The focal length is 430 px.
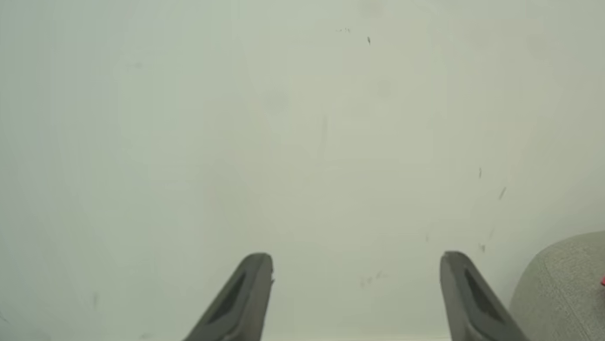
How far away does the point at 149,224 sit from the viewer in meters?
0.795

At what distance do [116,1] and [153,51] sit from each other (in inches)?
3.28

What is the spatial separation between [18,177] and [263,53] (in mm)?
522

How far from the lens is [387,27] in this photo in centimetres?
60.9

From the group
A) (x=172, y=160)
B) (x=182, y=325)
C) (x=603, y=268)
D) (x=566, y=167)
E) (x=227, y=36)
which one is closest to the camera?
(x=603, y=268)

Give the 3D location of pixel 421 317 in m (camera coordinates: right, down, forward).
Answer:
(0.208, 0.256, 0.697)

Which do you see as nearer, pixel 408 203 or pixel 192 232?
pixel 408 203

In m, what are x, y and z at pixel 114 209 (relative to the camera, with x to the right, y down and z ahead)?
(-0.333, 0.072, 0.806)

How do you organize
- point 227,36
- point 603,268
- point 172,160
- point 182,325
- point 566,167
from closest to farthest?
point 603,268
point 566,167
point 227,36
point 172,160
point 182,325

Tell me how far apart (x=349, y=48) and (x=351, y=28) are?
2.6cm

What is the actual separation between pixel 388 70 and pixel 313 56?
0.358ft

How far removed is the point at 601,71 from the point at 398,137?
29.0 centimetres

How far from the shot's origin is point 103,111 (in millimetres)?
761

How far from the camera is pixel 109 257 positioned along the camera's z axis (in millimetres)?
836

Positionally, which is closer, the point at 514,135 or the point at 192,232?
the point at 514,135

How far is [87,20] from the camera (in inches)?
28.61

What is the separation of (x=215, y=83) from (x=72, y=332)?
0.631 meters

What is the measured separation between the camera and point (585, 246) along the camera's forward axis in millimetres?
438

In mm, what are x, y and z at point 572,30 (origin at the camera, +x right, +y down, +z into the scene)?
(353, -189, 542)

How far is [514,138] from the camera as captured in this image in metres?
0.592

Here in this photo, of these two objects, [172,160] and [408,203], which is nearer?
[408,203]

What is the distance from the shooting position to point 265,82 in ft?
2.219

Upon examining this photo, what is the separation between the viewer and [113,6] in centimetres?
71.0
